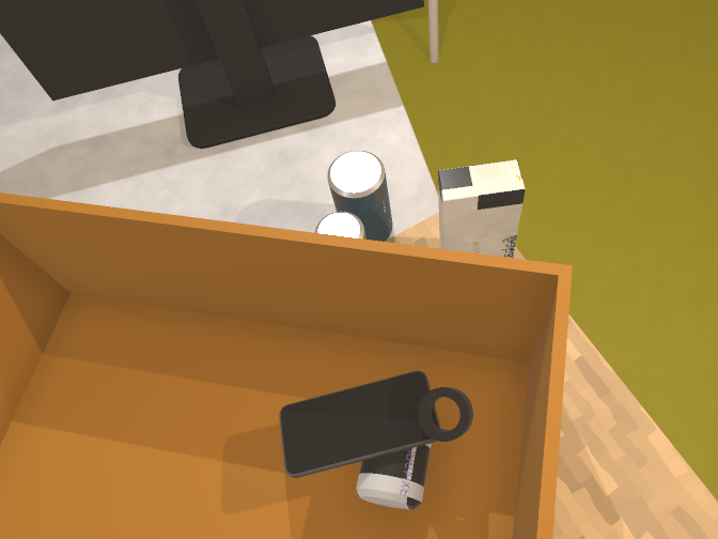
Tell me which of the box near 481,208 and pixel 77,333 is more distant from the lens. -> pixel 77,333
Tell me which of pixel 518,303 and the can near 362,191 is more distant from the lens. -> the can near 362,191
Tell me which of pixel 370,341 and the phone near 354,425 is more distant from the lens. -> pixel 370,341
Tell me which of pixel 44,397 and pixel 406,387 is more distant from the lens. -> pixel 44,397
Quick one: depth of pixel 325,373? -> 745 millimeters
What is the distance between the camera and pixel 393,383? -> 653 millimeters
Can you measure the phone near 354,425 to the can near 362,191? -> 252 millimeters
